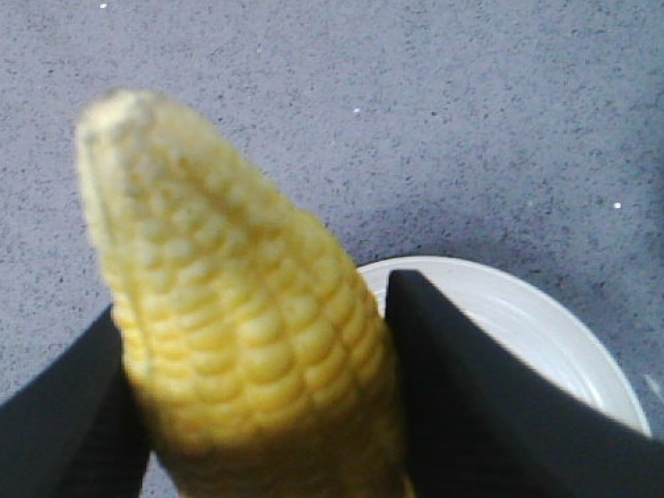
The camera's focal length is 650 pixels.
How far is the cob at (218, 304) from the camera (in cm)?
9.4
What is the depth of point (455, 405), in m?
0.078
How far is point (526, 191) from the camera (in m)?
0.390
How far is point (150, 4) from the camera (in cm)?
49.5
